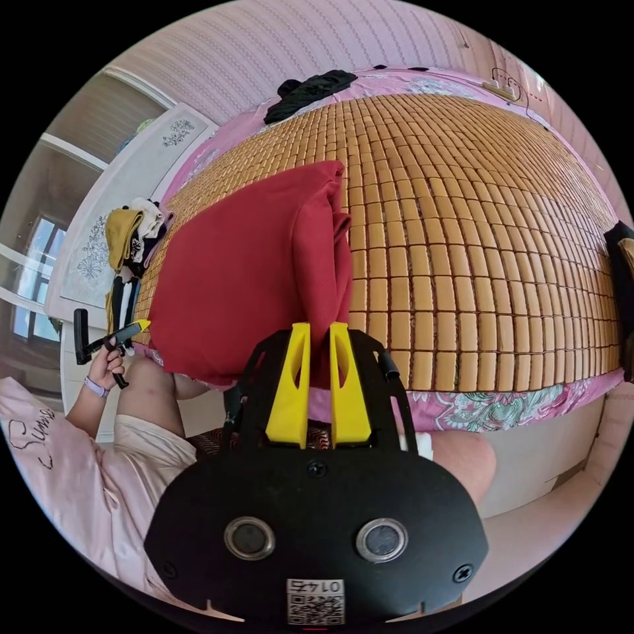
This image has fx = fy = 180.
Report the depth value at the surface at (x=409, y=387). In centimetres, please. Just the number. 17.9
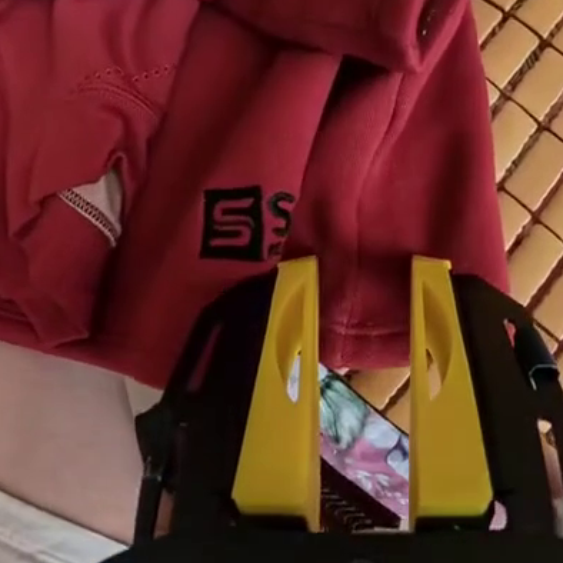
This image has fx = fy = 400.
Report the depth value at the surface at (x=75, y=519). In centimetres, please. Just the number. 23.4
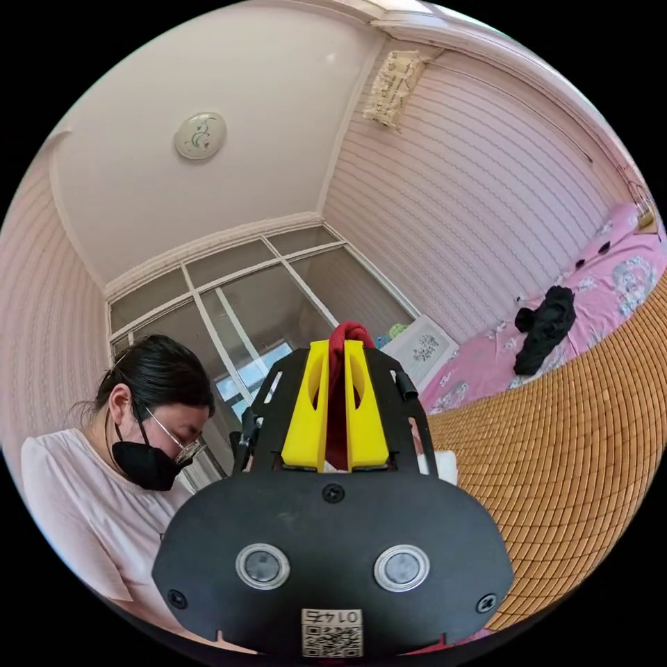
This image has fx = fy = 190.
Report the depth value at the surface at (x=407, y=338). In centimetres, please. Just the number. 194.9
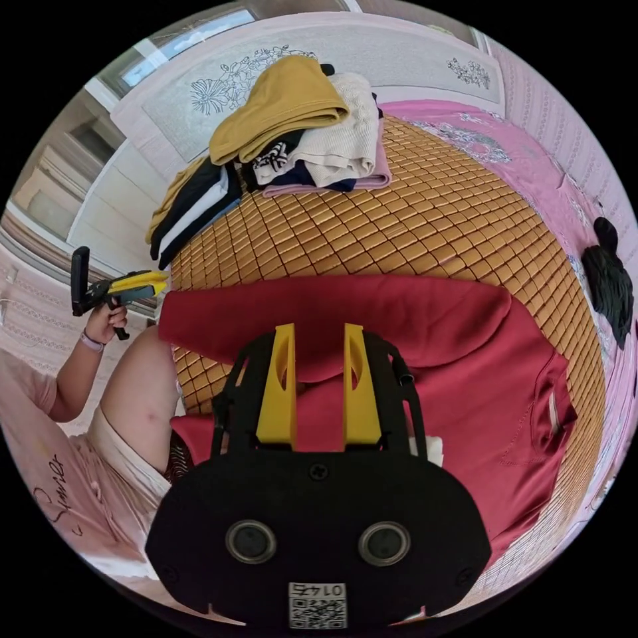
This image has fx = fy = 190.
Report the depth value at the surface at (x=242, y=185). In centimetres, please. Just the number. 42.2
